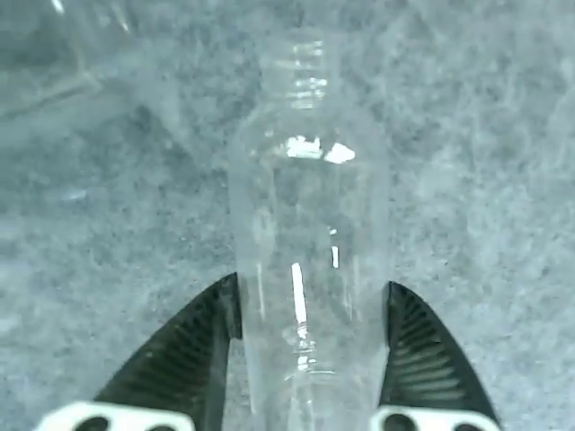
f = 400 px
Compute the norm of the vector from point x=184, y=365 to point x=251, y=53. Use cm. 8.6 cm.
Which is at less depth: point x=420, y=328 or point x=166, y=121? Point x=420, y=328.
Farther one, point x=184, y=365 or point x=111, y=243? Point x=111, y=243.
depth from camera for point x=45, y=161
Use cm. 12.5 cm.
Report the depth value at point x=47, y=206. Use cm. 12.8 cm.
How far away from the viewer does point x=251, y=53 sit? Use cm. 11.8 cm.
